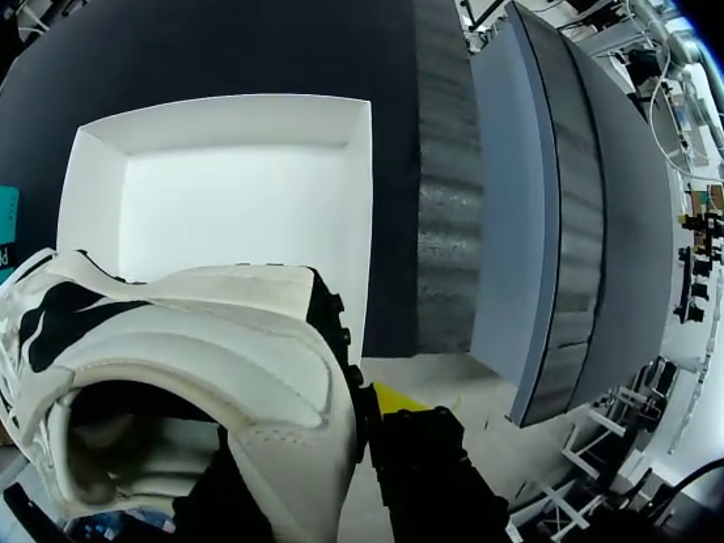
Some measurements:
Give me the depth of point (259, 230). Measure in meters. Roughly 0.367 meters from the viewpoint.
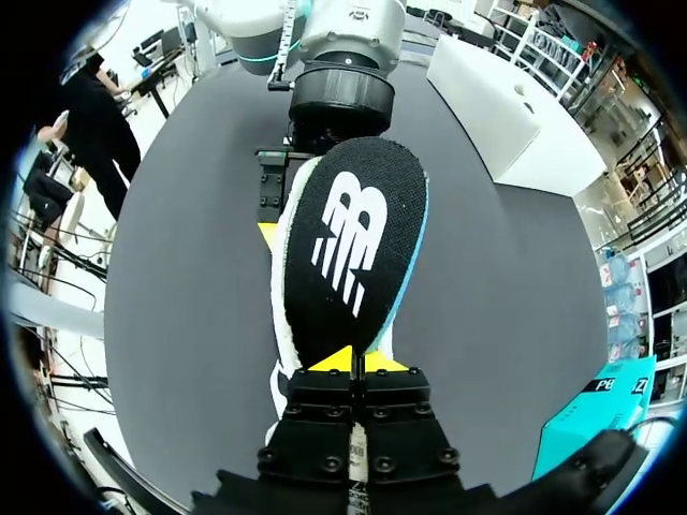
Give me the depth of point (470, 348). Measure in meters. Roughly 0.226 meters from the viewpoint.
